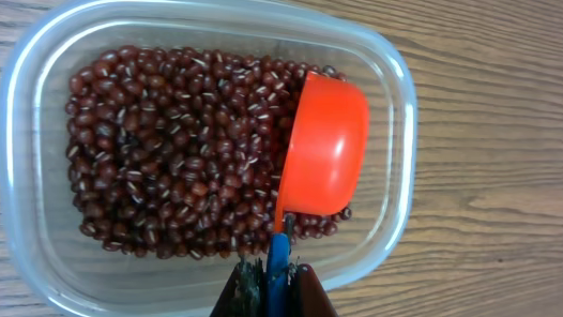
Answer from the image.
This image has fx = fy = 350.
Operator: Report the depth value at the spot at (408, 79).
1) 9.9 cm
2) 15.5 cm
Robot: 2)
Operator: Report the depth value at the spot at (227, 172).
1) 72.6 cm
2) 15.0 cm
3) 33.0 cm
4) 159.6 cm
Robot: 2)
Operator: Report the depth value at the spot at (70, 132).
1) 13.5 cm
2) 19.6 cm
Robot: 1)
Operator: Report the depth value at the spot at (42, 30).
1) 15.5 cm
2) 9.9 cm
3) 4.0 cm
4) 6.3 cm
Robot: 2)
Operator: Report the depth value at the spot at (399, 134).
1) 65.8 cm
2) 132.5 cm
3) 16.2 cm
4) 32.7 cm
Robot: 3)
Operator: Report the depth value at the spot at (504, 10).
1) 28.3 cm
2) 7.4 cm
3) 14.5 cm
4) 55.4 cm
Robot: 1)
